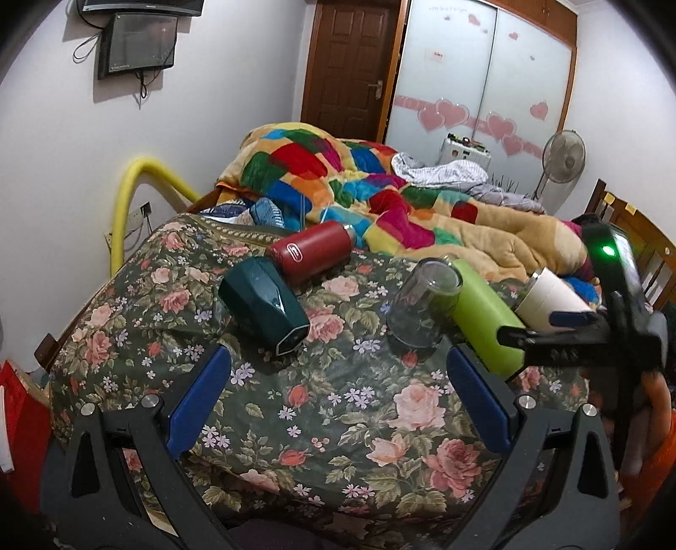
Say the depth of the surface at 260,73. [millimeters] Just the number. 1600
Find the real distance, not the image one, between the surface at 260,73 and the surface at 318,248. [millimeters] Just the number. 2135
Which is at a greater distance from the camera, the surface at 458,150 or the surface at 421,468? surface at 458,150
how far the surface at 482,130 from the surface at 421,468
[millimeters] Just the number. 2302
checking depth order, the surface at 323,199 or the surface at 318,248 nearer the camera? surface at 318,248
Estimate the distance from the camera to the surface at 400,312. [millimeters] Just the number. 276
